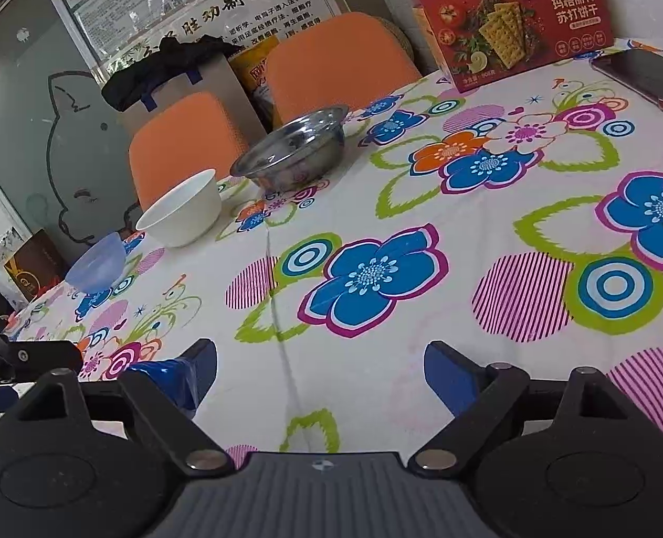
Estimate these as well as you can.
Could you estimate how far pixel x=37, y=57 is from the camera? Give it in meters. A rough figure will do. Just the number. 1.13
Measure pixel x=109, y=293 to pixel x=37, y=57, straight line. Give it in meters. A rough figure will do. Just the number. 1.50
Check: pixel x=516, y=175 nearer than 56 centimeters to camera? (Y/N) Y
